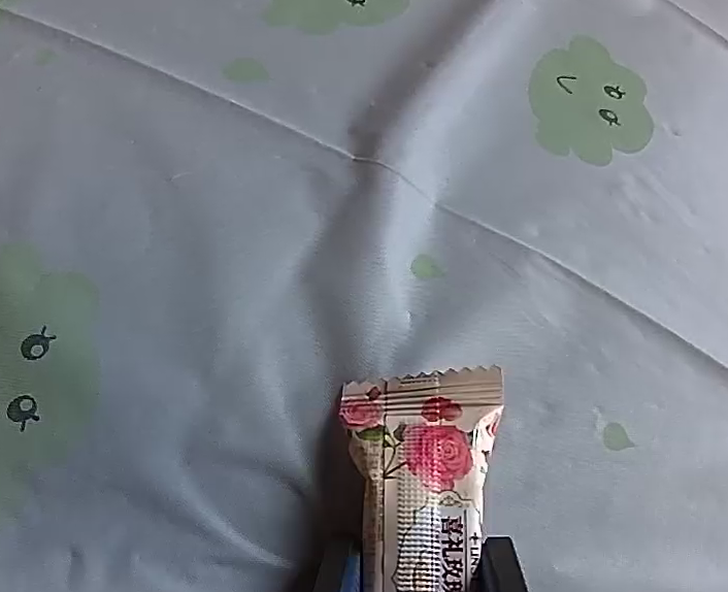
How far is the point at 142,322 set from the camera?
0.13 metres

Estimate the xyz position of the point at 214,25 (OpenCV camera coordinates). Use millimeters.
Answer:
(-47, -86, 183)

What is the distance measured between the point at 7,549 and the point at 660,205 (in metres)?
0.19

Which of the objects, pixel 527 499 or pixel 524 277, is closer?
pixel 527 499

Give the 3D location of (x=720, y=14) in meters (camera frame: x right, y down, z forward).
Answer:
(0.163, -0.141, 0.247)

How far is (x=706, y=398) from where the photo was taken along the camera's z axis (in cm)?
14.7

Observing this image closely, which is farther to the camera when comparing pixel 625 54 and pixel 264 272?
pixel 625 54

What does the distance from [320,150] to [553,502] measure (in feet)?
0.34

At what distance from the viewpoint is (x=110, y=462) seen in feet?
0.39

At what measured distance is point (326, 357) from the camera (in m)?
0.14

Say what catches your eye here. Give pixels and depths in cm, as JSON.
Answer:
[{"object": "rose-print candy packet", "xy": [423, 492], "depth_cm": 11.2}]

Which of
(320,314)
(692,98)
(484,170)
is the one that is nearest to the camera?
(320,314)

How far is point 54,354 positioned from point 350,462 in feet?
0.23

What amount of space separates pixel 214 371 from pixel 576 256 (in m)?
0.10

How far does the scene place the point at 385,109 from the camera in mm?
175

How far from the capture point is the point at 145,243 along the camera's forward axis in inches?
5.63

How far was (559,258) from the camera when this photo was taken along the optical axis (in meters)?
0.16

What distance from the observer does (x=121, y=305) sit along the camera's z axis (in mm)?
134
